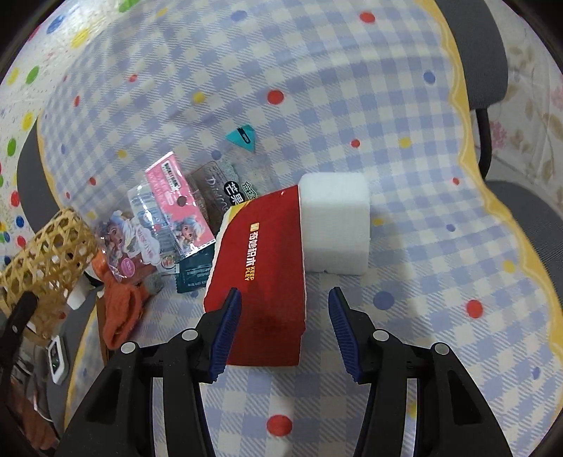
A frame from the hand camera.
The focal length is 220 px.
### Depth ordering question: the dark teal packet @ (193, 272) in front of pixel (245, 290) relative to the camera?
no

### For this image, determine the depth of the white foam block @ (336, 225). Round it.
6 inches

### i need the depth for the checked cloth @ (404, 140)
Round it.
7 inches

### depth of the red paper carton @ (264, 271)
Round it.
6 inches

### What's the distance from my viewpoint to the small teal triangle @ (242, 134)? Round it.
8 inches

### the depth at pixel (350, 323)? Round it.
3 inches

